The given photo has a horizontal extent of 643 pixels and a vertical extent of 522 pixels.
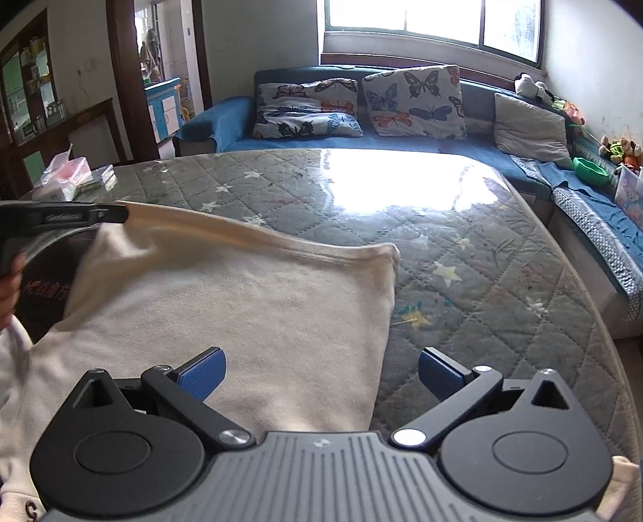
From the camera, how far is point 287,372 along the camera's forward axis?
174 millimetres

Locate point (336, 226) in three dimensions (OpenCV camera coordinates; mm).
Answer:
(15, -52, 296)

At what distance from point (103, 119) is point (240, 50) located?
1.337 metres

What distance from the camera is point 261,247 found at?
262 mm

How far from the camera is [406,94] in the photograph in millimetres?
1461

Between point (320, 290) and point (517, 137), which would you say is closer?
point (320, 290)

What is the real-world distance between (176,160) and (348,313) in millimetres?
462

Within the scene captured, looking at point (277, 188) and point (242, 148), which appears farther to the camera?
point (242, 148)

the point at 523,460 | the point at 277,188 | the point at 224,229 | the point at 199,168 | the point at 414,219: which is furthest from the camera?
the point at 199,168

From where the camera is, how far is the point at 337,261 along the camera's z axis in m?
0.245

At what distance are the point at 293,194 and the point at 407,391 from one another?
25.9 centimetres

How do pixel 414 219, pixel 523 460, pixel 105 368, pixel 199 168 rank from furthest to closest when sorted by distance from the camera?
1. pixel 199 168
2. pixel 414 219
3. pixel 105 368
4. pixel 523 460

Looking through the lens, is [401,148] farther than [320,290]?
Yes

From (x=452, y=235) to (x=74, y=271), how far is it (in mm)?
431

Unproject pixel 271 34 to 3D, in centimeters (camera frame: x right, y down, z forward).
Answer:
(-33.2, -159.8, 144.2)

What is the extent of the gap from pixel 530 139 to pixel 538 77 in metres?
1.216

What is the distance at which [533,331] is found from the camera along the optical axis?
7.61 inches

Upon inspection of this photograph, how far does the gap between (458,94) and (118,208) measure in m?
1.884

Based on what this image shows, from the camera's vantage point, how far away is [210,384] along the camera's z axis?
120mm

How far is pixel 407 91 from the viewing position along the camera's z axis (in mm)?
1453

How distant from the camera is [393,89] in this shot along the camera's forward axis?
4.801ft

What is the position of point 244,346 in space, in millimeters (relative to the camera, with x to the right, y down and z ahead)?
(-51, 45, 189)

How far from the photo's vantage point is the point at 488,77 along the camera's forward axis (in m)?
1.677
